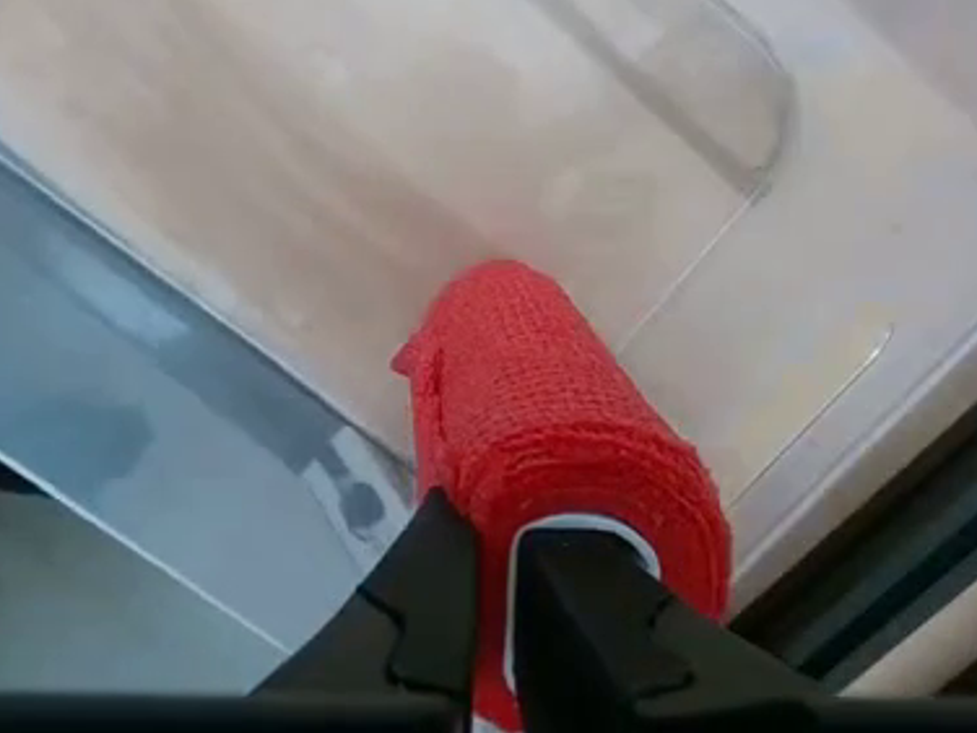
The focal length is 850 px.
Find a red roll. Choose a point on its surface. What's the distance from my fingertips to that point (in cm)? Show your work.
Where the fingertips would meet: pixel (491, 522), depth ~ 10.9 cm
Red roll: pixel (544, 440), depth ~ 9.3 cm
Forward = object depth - fingertip depth = 9.3 - 10.9 = -1.6 cm
Right of the fingertips ~ 0.4 cm
Down from the fingertips ~ -1.2 cm
Distance = sqrt(forward**2 + right**2 + down**2) = sqrt((-1.6)**2 + 0.4**2 + (-1.2)**2) = 2.0 cm
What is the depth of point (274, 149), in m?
0.186
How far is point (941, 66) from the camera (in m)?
0.174
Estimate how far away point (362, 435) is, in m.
0.205
